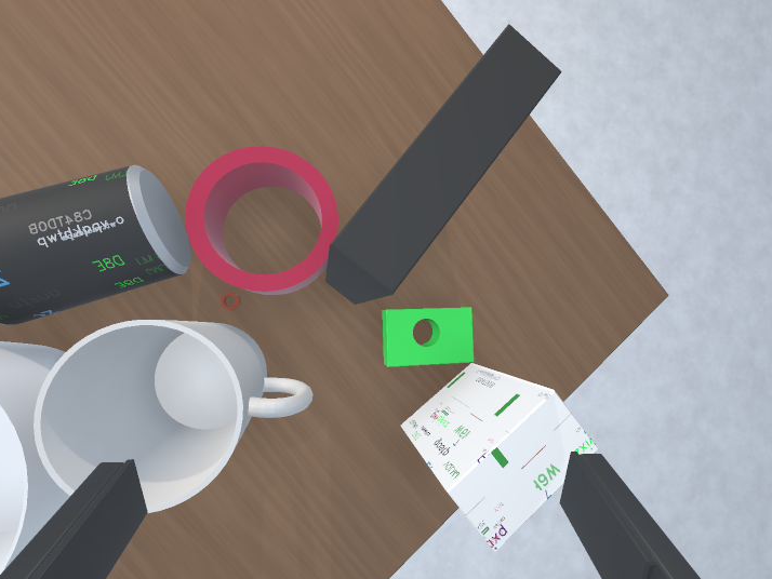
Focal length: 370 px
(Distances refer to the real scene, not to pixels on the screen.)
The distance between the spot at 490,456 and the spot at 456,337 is 4.4 inches.
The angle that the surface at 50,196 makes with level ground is 34 degrees.
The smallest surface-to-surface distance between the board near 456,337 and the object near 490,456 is 0.2 inches.
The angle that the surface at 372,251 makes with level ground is 0 degrees.
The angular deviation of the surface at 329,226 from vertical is 90 degrees.
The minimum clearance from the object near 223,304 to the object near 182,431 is 0.4 inches.
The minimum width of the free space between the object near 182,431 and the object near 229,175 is 1.1 inches.
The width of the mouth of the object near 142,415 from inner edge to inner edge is 3.3 inches.
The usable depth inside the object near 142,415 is 4.2 inches.
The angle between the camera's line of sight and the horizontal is 80 degrees.
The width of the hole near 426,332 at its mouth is 0.9 inches.
